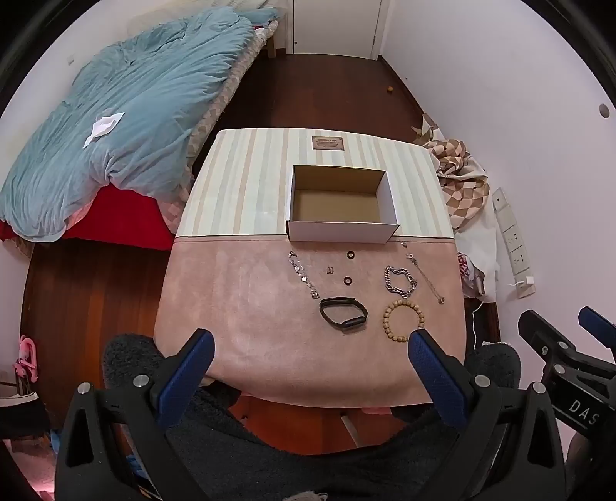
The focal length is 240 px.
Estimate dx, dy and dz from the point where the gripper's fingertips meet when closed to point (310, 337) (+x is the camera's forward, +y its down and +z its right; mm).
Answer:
(227, 84, 2)

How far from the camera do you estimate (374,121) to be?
4.097ft

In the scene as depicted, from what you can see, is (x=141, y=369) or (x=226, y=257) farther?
(x=226, y=257)

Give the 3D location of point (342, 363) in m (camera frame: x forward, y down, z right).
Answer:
(0.343, 0.160, 0.051)

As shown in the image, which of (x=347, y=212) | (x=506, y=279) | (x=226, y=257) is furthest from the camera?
(x=506, y=279)

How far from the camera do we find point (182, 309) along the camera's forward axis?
14.24 inches

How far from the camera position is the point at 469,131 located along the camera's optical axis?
81.6 centimetres

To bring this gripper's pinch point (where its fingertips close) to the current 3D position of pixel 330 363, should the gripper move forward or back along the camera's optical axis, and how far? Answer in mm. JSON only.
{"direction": "forward", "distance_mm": 212}

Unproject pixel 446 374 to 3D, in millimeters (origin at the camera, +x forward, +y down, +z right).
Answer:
(73, 44, 53)

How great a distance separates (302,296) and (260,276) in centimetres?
7.7

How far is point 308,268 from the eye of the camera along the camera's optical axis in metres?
0.399

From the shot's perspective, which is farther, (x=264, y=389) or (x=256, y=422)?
(x=256, y=422)

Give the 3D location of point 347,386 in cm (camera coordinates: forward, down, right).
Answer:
(33.1, 19.5, 5.9)

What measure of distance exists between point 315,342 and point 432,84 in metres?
1.595

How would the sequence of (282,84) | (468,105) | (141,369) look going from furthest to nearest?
(282,84) > (468,105) > (141,369)

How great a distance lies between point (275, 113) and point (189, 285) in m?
1.279

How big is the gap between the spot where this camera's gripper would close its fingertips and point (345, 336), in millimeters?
250

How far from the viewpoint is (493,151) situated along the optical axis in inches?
27.13

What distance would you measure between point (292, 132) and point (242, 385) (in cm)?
55.9

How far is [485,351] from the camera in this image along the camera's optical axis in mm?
362

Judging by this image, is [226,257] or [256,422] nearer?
[226,257]

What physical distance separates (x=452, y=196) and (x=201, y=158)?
36.08 inches

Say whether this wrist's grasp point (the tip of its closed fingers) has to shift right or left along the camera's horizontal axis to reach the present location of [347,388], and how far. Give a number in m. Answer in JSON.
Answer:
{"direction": "right", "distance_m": 0.060}

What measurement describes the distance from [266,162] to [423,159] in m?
0.393

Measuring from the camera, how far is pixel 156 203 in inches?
19.45

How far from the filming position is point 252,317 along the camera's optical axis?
36.5 centimetres

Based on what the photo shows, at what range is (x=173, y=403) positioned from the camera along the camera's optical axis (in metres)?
0.066
